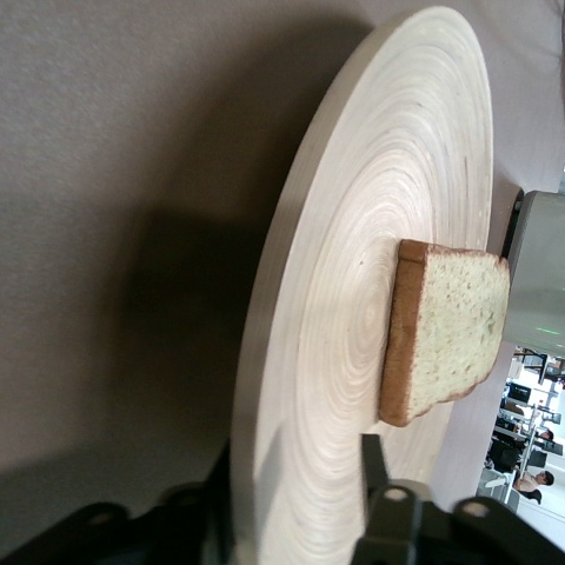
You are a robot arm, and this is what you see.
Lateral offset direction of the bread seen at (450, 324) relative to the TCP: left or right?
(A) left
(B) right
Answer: (B) right
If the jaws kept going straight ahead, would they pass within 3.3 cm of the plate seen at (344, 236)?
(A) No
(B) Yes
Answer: (A) No
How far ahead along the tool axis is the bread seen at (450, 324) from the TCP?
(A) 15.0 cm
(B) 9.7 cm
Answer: (A) 15.0 cm
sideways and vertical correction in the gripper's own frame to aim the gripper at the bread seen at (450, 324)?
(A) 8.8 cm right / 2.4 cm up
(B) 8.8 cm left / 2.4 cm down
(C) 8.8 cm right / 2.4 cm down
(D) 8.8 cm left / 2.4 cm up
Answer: (A) 8.8 cm right / 2.4 cm up
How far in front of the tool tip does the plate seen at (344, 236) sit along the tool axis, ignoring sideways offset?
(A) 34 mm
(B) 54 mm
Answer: (A) 34 mm
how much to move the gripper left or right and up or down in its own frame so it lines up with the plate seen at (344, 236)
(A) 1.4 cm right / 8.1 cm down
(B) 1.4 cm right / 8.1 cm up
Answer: (B) 1.4 cm right / 8.1 cm up
